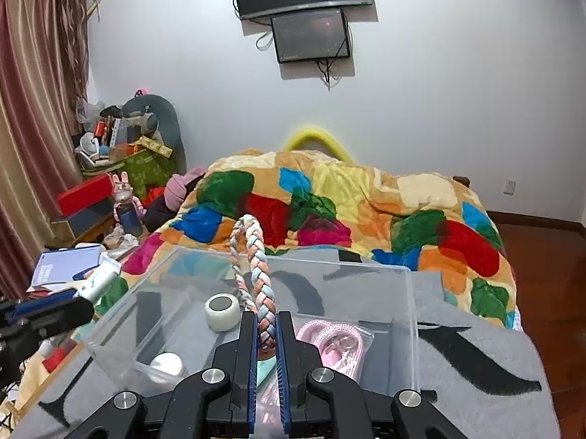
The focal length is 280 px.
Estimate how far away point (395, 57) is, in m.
1.111
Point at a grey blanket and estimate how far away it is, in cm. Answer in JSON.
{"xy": [486, 375], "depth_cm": 18.2}
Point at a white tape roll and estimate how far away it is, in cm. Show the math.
Location: (222, 310)
Endpoints: (219, 293), (227, 330)
Size in pixels = √((227 − 219)² + (330 − 293)²) = 38 px
Actual size ≈ 4.2 cm
Depth = focal length × actual size ÷ size in pixels = 280 × 4.2 ÷ 38 = 30.9 cm
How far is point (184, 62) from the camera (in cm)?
145.4
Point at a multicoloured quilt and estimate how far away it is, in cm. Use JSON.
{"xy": [417, 221], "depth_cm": 60.6}
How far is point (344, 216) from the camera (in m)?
0.743
